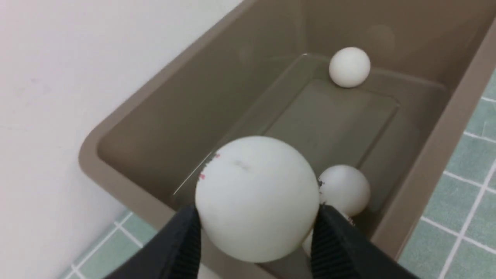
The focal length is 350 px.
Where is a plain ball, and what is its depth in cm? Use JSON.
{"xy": [257, 193], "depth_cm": 10.2}
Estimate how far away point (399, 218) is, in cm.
18.4
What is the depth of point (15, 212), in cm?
27.9
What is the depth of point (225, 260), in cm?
20.1
